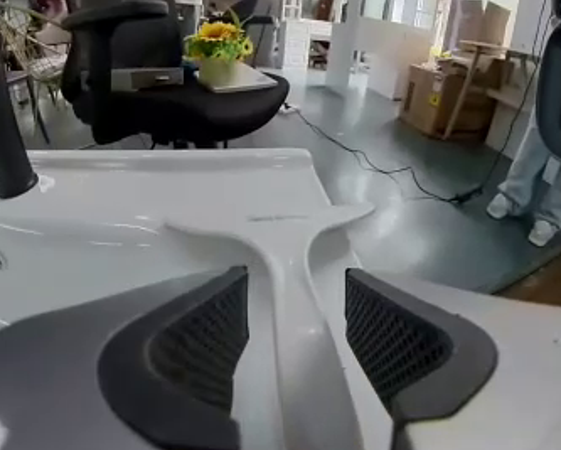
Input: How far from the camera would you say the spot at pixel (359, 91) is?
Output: The depth is 2.597 m.
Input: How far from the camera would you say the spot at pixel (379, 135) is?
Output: The depth is 1.613 m.
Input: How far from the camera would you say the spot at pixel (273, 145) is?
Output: The depth is 1.387 m.
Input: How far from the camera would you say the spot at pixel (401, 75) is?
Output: The depth is 2.251 m.
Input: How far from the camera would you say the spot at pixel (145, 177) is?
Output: The depth is 0.232 m.
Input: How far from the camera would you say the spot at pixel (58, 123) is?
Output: The depth is 1.428 m.
